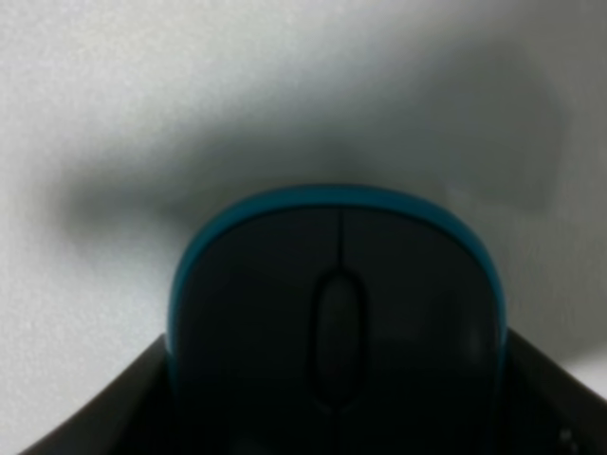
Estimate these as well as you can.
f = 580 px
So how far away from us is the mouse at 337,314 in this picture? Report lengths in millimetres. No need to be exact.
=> 94
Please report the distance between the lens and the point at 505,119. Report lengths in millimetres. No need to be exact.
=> 106
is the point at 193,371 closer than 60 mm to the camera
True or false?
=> false
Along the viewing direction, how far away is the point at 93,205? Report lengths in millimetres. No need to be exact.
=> 118
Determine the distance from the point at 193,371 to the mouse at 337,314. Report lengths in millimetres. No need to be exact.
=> 25
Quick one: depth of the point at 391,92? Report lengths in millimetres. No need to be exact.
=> 105
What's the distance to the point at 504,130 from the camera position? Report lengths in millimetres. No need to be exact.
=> 107
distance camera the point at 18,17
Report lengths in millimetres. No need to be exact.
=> 101
